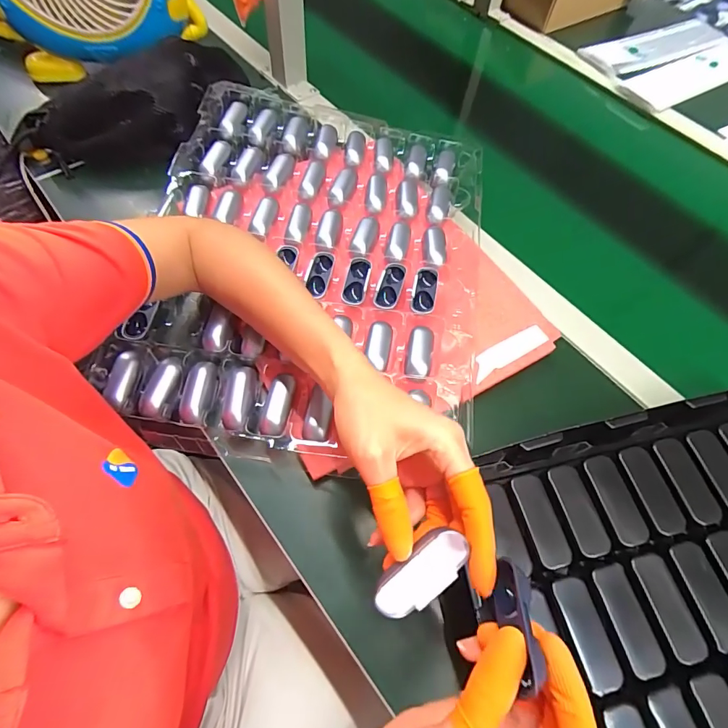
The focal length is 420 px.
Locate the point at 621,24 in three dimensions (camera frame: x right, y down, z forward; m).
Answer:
(0.506, -0.668, 0.817)

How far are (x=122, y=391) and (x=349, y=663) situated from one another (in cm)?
39.5

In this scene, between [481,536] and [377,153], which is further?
[377,153]

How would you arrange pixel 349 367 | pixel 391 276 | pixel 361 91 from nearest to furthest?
pixel 349 367 → pixel 391 276 → pixel 361 91

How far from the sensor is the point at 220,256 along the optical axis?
1.113 feet

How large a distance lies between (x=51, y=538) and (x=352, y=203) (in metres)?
0.409

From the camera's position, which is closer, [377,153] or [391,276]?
[391,276]

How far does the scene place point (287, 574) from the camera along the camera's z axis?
53.7 cm

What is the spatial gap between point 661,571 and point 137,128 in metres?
0.676

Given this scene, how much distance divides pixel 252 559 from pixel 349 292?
0.348 metres

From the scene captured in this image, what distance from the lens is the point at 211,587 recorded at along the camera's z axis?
0.382 meters

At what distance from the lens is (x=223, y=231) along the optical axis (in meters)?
0.352

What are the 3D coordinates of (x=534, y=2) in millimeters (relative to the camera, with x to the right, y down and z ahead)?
(295, -627, 720)

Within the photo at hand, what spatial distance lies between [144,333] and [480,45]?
838 mm

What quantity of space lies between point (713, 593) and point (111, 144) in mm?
724

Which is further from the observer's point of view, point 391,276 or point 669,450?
point 391,276

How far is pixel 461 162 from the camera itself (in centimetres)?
51.4

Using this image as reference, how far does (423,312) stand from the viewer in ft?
1.305

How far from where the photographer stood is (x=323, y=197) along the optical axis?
0.464 meters

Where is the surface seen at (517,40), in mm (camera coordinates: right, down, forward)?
(280, -590, 759)

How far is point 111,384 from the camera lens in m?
0.379

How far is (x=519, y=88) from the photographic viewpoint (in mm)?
783

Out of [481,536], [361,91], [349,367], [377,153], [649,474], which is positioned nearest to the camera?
[481,536]
